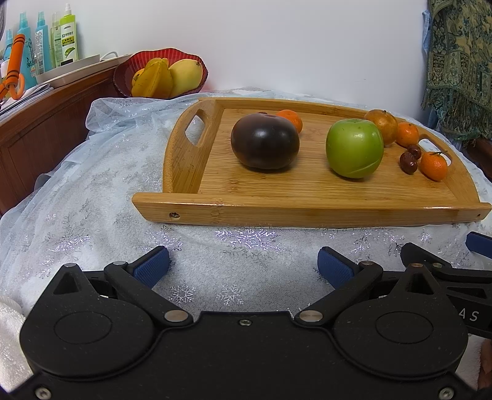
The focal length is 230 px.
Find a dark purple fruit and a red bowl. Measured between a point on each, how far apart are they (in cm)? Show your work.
Dark purple fruit: pixel (265, 141), depth ≈ 19.4 cm
Red bowl: pixel (123, 77), depth ≈ 42.3 cm
Difference in the image plane ≈ 36.9 cm
Depth difference = 42.3 - 19.4 = 22.9 cm
Distance = √(difference in the image plane² + depth difference²) = √(36.9² + 22.9²) = 43.4 cm
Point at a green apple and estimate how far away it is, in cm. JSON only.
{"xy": [354, 148], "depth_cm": 18.3}
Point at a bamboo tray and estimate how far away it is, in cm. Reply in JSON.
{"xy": [307, 212], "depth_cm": 15.8}
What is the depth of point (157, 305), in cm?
6.4
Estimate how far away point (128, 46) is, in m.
0.517
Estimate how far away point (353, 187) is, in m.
0.205
